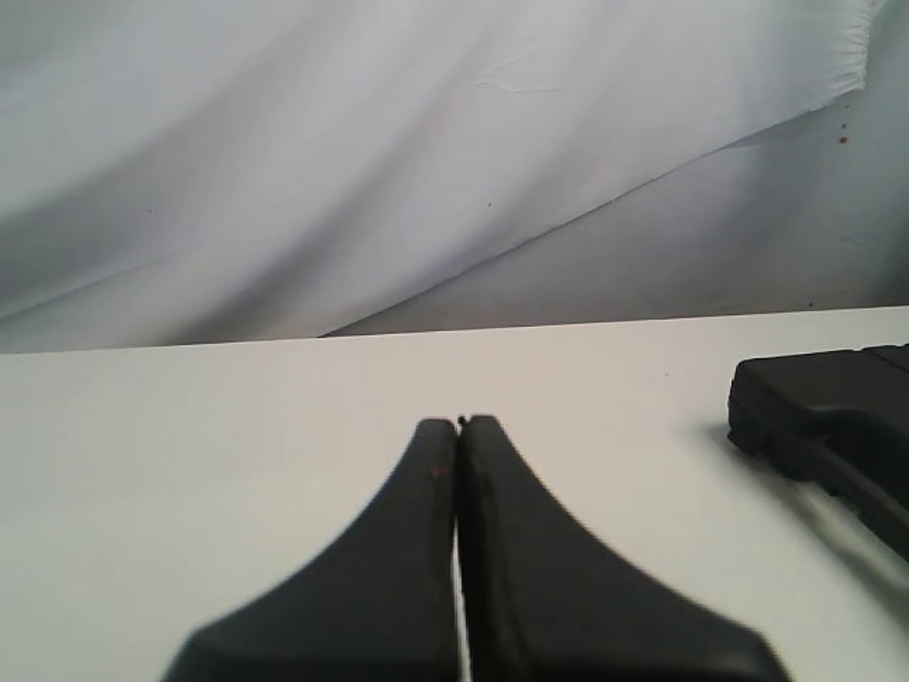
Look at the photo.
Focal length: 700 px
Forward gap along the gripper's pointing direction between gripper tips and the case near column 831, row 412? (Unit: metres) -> 0.309
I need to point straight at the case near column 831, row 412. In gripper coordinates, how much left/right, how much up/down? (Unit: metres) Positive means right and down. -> [0.247, 0.154]
